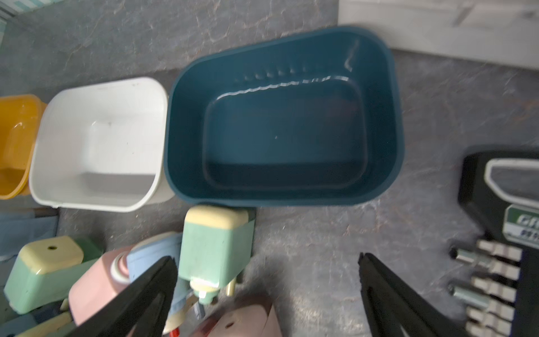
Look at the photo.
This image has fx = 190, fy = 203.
required lateral move for the green sharpener: Left
the green sharpener approach-axis distance ahead of gripper: 6.1 centimeters
